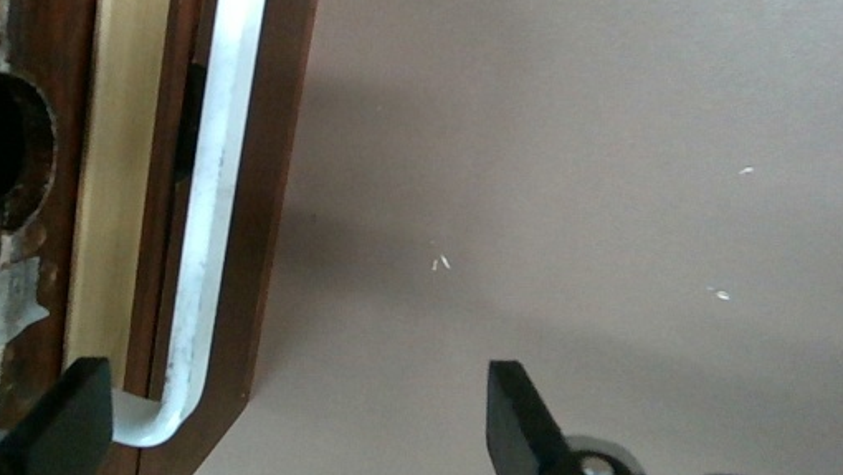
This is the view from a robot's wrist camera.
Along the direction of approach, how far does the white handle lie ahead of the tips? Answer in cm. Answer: 1.4 cm
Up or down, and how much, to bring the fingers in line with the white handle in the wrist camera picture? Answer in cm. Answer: down 1.6 cm
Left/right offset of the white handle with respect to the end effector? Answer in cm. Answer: left 4.5 cm
